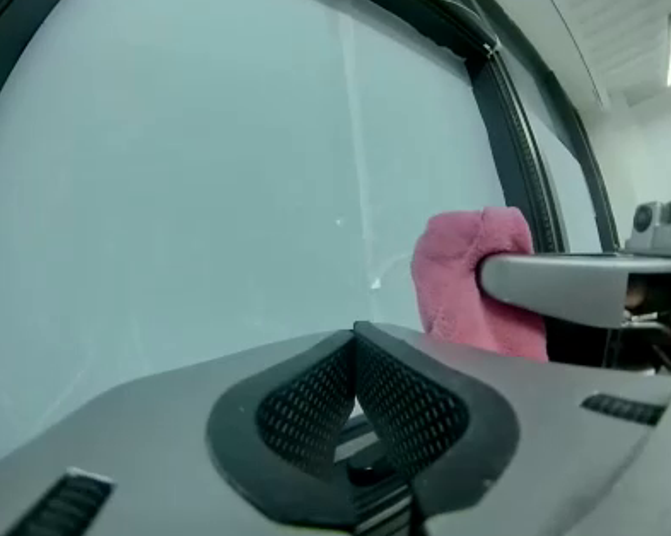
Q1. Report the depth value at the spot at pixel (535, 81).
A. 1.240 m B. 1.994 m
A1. A

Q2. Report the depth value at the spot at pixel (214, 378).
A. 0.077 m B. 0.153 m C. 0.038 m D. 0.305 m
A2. A

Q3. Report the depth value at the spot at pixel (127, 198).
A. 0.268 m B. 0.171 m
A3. B

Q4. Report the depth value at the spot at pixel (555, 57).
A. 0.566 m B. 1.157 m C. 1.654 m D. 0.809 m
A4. B

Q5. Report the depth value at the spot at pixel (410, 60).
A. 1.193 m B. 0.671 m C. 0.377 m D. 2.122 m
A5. C

